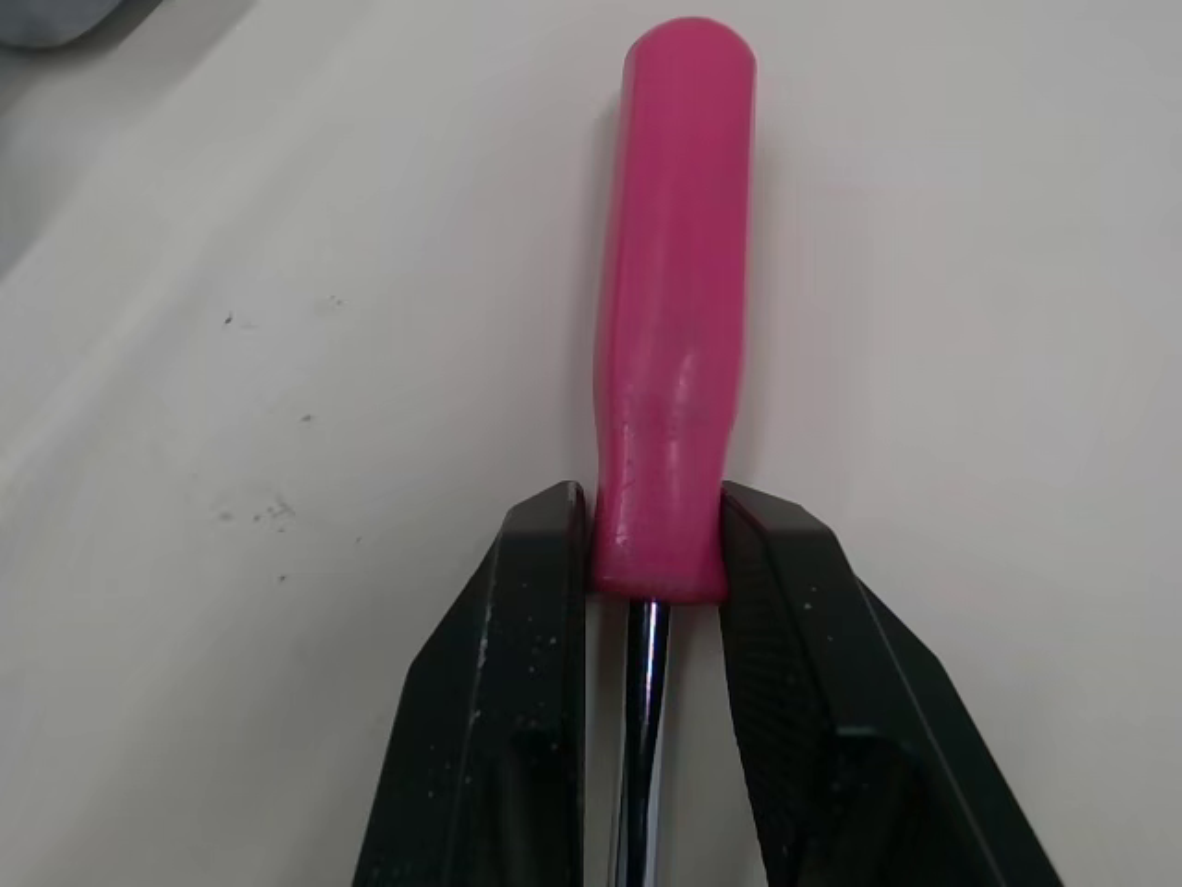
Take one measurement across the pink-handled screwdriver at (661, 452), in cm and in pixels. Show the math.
Real size ≈ 1.6 cm
Endpoints: (599, 448), (725, 457)
Size in pixels = √((725 - 599)² + (457 - 448)²) = 126 px
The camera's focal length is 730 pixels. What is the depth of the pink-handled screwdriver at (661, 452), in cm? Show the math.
Depth = focal length × real size / size in pixels = 730 × 1.6 / 126 = 9.3 cm
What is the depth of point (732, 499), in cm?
8.9
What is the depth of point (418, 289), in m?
0.113
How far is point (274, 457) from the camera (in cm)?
10.5
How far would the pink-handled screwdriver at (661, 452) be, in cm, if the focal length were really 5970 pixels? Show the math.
Depth = focal length × real size / size in pixels = 5970 × 1.6 / 126 = 75.8 cm
